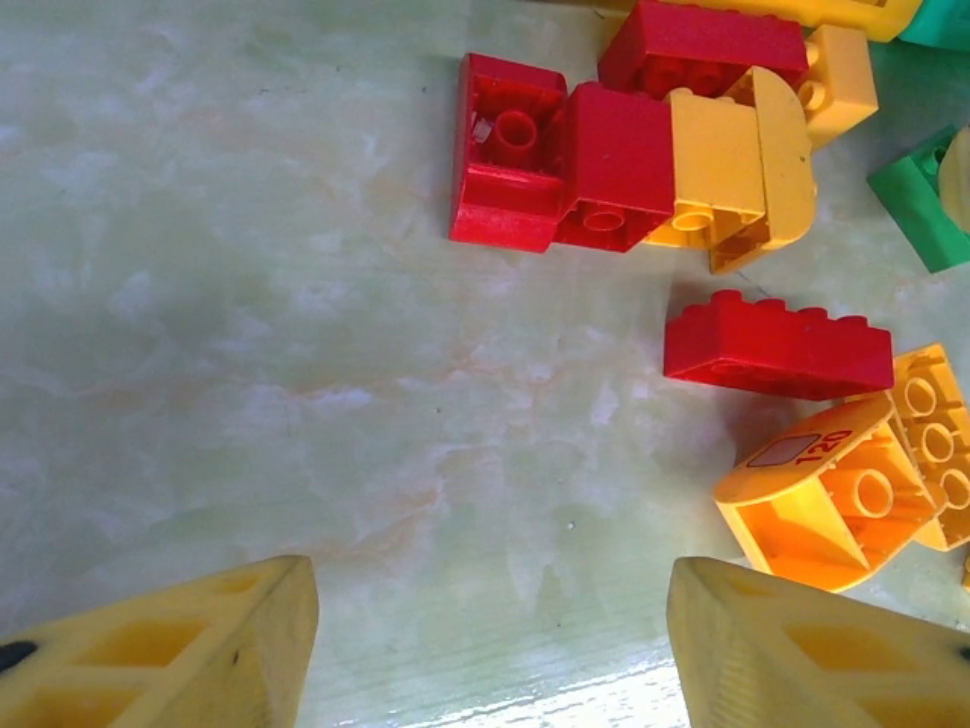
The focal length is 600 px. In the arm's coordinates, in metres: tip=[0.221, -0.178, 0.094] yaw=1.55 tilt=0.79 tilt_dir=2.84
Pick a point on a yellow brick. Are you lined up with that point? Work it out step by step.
Yellow brick: pixel (826, 508)
Going straight down, the gripper lands at: (415, 531)
Error right in the picture ≈ 0.105 m
Error up in the picture ≈ 0.008 m
Picture right, in the arm's axes = (cos(yaw), sin(yaw)) = (cos(1.55), sin(1.55)) = (0.021, 1.000)
Picture up, in the arm's axes = (-sin(yaw), cos(yaw)) = (-1.000, 0.021)
Move = error right * picture right + error up * picture up = 0.105 * (0.021, 1.000) + 0.008 * (-1.000, 0.021) = (-0.006, 0.105) m
Target = tip + move = (0.221, -0.178) + (-0.006, 0.105) = (0.215, -0.073) m
Distance to move = sqrt((-0.006)^2 + 0.105^2) = 0.105 m
Lined up (within 0.02 m)? 0.105 >= 0.02, so no
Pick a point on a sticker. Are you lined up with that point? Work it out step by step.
Sticker: pixel (791, 449)
Going straight down, the gripper lands at: (415, 531)
Error right in the picture ≈ 0.113 m
Error up in the picture ≈ 0.026 m
Picture right, in the arm's axes = (cos(yaw), sin(yaw)) = (cos(1.55), sin(1.55)) = (0.021, 1.000)
Picture up, in the arm's axes = (-sin(yaw), cos(yaw)) = (-1.000, 0.021)
Move = error right * picture right + error up * picture up = 0.113 * (0.021, 1.000) + 0.026 * (-1.000, 0.021) = (-0.024, 0.114) m
Target = tip + move = (0.221, -0.178) + (-0.024, 0.114) = (0.197, -0.064) m
Distance to move = sqrt((-0.024)^2 + 0.114^2) = 0.116 m
Lined up (within 0.02 m)? 0.116 >= 0.02, so no
